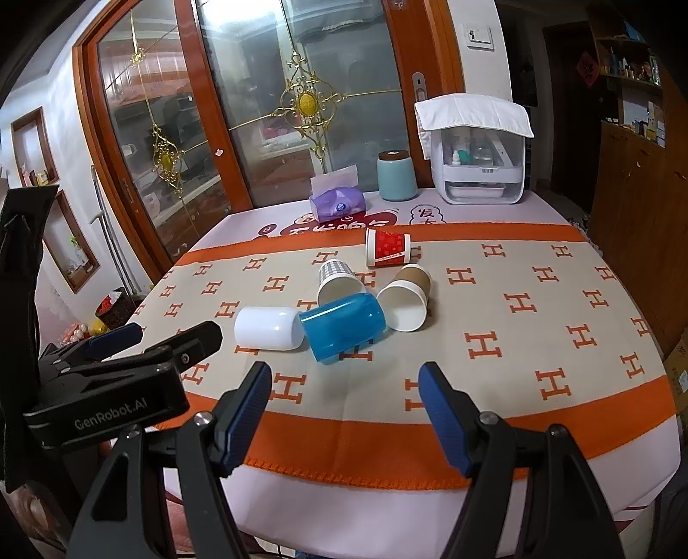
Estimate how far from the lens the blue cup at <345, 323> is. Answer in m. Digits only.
0.331
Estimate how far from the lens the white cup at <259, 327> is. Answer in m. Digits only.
0.350
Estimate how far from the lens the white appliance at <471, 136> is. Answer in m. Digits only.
0.522
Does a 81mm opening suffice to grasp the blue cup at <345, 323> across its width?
Yep
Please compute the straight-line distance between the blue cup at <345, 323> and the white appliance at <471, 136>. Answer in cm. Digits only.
57.6
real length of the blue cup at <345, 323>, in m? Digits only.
0.101
